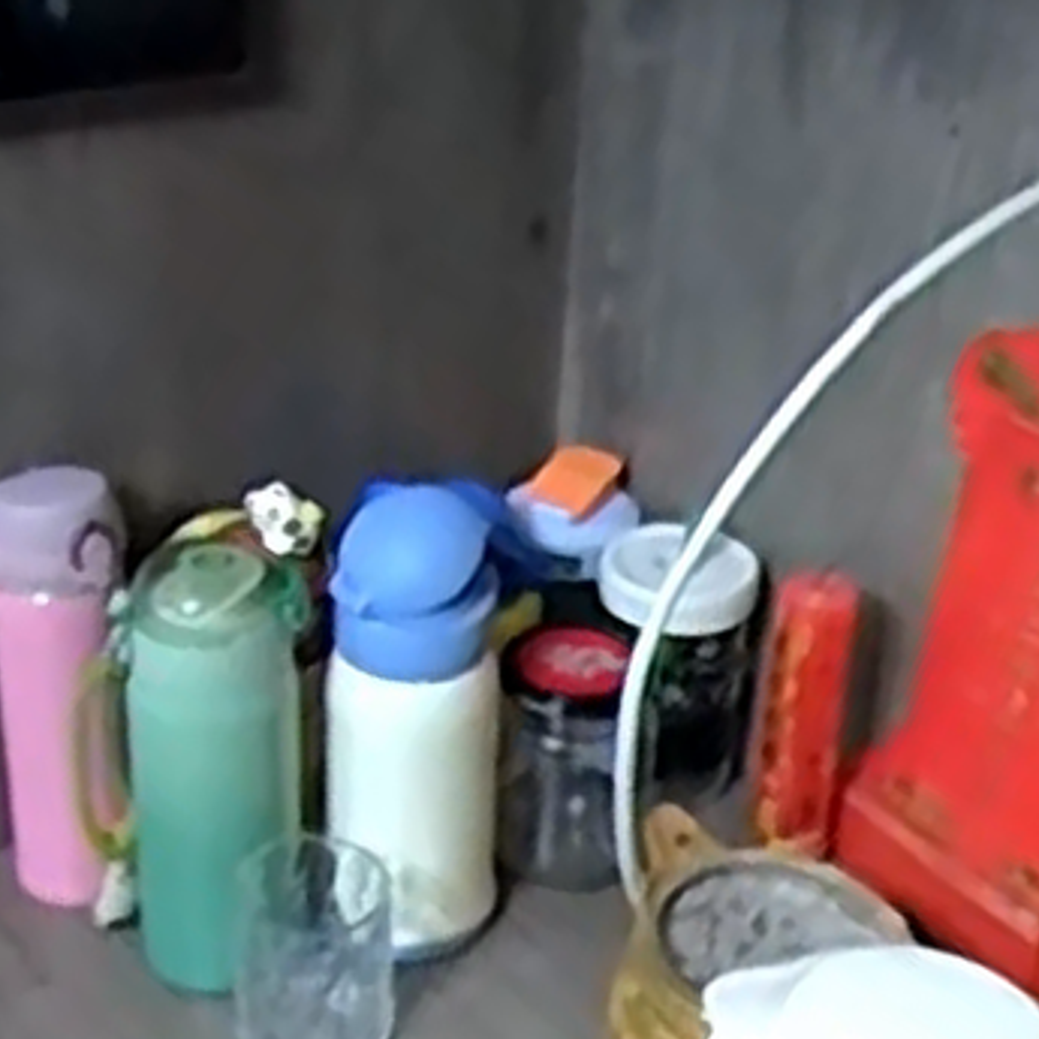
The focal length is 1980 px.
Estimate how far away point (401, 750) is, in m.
0.847
